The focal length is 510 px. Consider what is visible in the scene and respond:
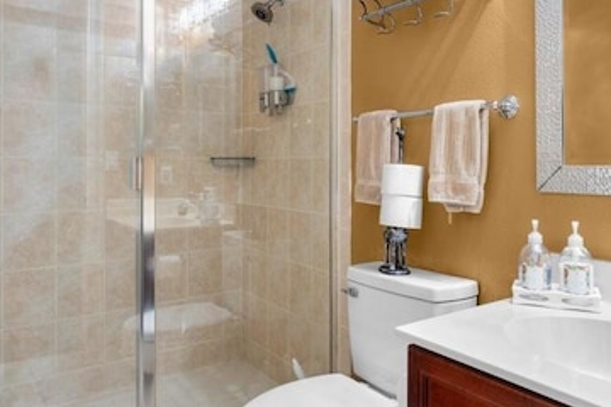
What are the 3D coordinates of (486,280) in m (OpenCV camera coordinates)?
(0.53, 0.22, 1.48)

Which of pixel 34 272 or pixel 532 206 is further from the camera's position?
pixel 34 272

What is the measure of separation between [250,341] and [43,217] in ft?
3.45

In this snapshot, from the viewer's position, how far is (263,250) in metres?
2.32

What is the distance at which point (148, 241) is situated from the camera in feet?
6.33

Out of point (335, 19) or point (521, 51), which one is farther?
point (335, 19)

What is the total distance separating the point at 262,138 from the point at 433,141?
0.97 metres

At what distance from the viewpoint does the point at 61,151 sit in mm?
2235

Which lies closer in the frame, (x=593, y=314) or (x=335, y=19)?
(x=593, y=314)

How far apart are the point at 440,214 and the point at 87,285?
5.20 feet

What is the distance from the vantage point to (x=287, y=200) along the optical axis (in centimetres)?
224

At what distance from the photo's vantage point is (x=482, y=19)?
57.1 inches

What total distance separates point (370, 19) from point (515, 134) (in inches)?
30.2

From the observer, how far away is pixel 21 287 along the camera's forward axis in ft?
7.30

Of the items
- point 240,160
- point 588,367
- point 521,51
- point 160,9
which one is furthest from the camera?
point 240,160

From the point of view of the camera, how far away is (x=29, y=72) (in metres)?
2.15

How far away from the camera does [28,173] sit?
2194mm

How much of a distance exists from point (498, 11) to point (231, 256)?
1.52 m

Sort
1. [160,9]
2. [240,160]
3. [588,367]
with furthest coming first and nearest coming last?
[240,160]
[160,9]
[588,367]

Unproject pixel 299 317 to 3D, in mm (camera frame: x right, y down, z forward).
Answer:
(-22, 494, 2243)

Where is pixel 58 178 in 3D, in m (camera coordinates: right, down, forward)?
(-1.06, -0.11, 2.25)

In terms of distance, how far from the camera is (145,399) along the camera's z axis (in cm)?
192

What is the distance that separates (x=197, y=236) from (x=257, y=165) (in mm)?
408
